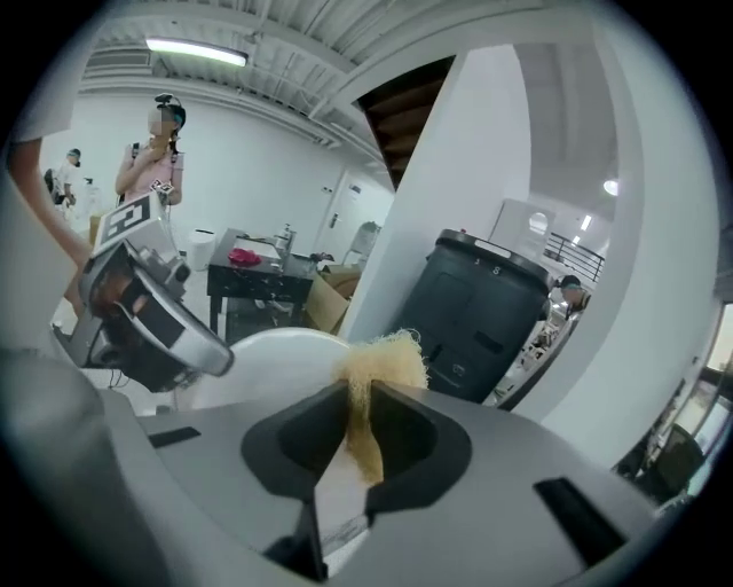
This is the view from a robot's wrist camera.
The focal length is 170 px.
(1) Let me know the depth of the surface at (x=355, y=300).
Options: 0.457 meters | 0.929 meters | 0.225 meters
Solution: 0.929 meters
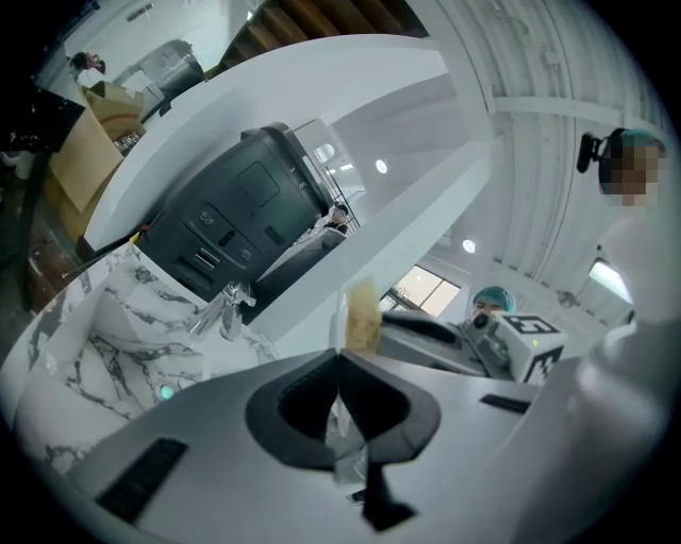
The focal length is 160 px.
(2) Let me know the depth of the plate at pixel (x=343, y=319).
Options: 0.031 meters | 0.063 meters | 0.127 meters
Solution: 0.127 meters
